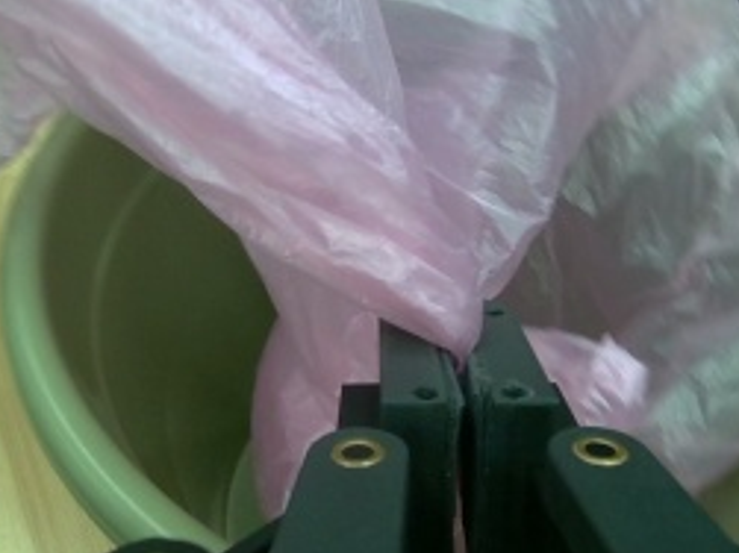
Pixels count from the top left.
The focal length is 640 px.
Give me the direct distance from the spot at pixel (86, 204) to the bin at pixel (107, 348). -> Around 40 mm
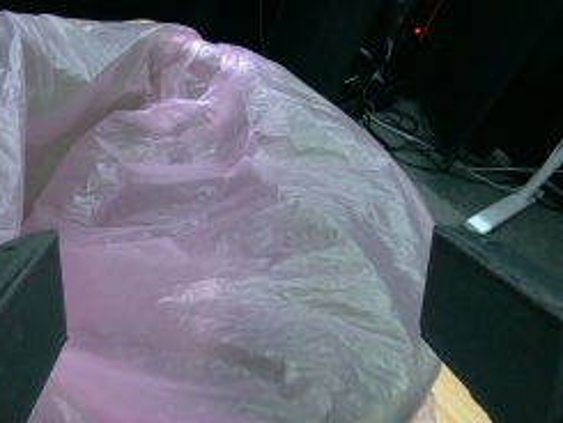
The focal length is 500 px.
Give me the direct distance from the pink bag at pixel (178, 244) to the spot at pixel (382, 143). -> Around 1829 mm
